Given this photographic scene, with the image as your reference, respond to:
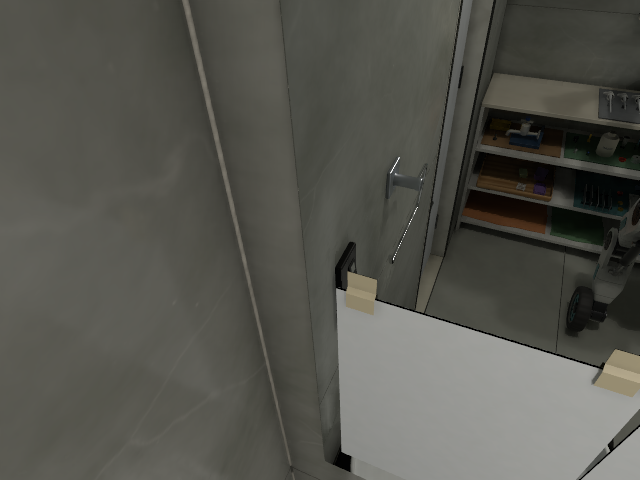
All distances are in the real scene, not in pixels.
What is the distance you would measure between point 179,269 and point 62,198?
10.6cm

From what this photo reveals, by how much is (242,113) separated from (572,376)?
0.27 m

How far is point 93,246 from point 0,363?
6.4 centimetres

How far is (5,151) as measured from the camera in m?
0.18

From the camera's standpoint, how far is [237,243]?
0.37 m

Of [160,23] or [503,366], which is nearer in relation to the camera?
[160,23]

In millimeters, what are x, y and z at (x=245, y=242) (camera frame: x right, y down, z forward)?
(-59, 2, 367)

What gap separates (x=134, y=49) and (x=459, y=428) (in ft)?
1.24

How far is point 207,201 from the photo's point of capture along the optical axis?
1.030 feet

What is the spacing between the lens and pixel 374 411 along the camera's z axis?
448mm

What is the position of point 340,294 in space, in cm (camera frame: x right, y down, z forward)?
(1.5, 4.1, 34.8)

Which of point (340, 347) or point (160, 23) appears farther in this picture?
point (340, 347)

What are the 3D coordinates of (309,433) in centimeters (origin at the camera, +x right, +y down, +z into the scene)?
(-1.3, 24.0, 57.2)

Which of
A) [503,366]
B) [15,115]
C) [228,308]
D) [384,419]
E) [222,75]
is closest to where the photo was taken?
[15,115]

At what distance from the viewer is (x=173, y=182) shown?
10.88 inches

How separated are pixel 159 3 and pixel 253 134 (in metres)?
0.09

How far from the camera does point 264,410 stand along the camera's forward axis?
1.706ft

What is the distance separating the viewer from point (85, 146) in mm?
213

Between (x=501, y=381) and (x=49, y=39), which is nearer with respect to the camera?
(x=49, y=39)

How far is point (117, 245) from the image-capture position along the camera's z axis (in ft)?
0.81

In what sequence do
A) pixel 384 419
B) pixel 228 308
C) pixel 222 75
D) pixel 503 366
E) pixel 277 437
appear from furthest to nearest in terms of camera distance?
1. pixel 277 437
2. pixel 384 419
3. pixel 228 308
4. pixel 503 366
5. pixel 222 75

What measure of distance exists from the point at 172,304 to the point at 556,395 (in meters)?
0.27

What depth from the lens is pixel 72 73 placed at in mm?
197
